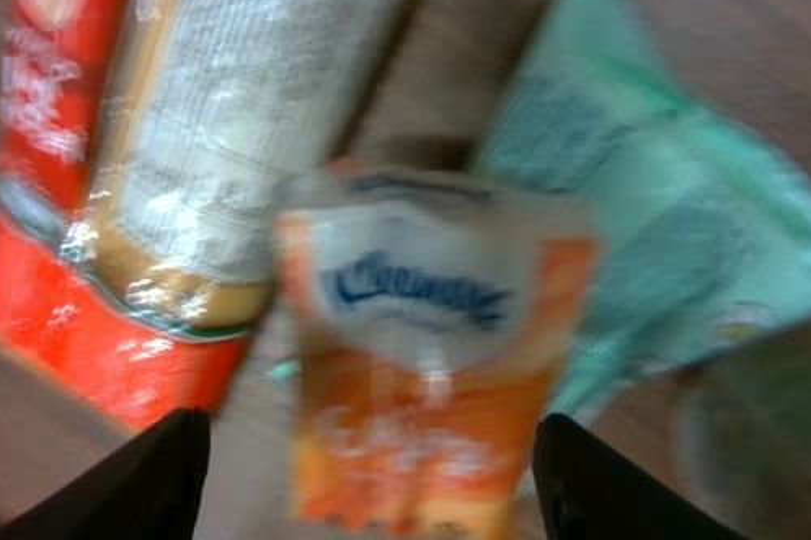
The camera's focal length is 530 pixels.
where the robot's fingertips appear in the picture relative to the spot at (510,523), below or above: Above.
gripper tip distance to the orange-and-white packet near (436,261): 3.6 cm.
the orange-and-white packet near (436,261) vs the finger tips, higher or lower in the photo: Higher.
